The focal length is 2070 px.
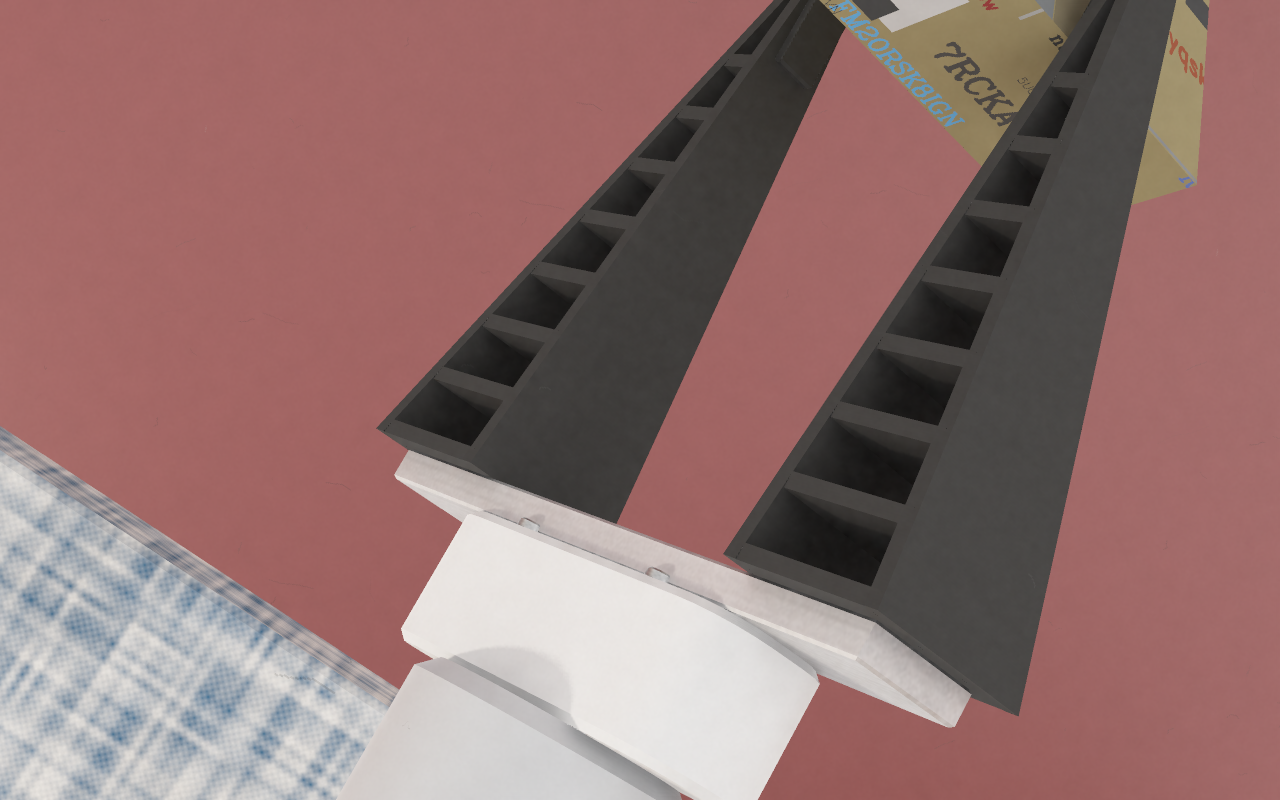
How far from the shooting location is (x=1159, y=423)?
1.173 meters

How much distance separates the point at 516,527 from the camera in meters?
0.326

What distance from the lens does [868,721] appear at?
1175mm

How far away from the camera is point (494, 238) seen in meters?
1.172

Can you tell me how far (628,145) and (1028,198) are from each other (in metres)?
0.875

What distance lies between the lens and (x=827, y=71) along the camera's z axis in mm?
1170

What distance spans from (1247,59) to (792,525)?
0.962 meters

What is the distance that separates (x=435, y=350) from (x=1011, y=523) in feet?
2.979

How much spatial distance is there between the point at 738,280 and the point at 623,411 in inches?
32.35

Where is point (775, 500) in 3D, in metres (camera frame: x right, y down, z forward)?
(0.019, 0.014, 0.286)

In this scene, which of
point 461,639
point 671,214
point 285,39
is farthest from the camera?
point 285,39

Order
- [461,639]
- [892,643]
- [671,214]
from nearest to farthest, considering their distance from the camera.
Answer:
[892,643] < [461,639] < [671,214]

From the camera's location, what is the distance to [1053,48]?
31.5 centimetres

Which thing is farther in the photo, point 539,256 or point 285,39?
point 285,39

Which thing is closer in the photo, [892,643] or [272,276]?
[892,643]

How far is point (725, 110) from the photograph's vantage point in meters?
0.357

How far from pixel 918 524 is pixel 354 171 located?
937mm

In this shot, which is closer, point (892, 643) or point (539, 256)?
point (892, 643)

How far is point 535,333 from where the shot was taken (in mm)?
350

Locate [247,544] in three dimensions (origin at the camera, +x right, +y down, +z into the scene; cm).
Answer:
(-22.3, 8.2, 117.4)

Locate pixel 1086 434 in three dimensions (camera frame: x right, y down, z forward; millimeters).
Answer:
(254, 20, 1173)

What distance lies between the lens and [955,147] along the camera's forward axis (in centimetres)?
117.1
